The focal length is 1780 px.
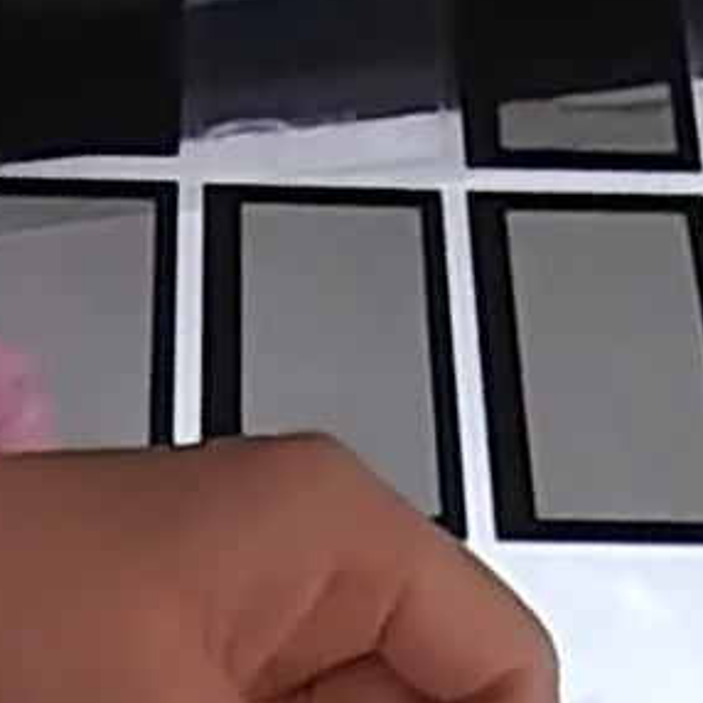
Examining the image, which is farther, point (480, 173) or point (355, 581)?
point (480, 173)

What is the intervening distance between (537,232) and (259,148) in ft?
0.21

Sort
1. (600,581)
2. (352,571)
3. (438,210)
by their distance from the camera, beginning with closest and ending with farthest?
(352,571)
(600,581)
(438,210)

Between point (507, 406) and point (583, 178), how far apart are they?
5.8 cm

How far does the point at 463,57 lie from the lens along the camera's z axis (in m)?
0.41

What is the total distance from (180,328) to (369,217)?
0.160 feet

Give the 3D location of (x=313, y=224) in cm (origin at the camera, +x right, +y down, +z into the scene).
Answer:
(-0.8, -2.7, 38.5)

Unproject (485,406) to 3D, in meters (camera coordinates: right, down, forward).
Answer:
(0.027, 0.011, 0.368)

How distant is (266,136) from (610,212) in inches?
3.02

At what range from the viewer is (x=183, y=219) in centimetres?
38.0

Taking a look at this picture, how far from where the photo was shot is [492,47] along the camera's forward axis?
0.41 m

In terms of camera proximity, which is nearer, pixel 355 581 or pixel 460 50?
pixel 355 581

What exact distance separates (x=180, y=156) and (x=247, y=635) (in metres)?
0.16

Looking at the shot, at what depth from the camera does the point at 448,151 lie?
0.40m

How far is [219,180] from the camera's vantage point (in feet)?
1.27

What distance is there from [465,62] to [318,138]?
3.9 cm

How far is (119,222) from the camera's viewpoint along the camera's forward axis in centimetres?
37.8

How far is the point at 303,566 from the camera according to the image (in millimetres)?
248

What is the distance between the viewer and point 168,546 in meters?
0.25

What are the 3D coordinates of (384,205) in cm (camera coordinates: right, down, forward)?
(0.7, -3.2, 38.8)

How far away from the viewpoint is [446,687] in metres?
0.26

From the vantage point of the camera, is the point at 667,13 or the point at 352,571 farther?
the point at 667,13

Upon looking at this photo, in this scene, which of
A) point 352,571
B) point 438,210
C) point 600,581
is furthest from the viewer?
point 438,210
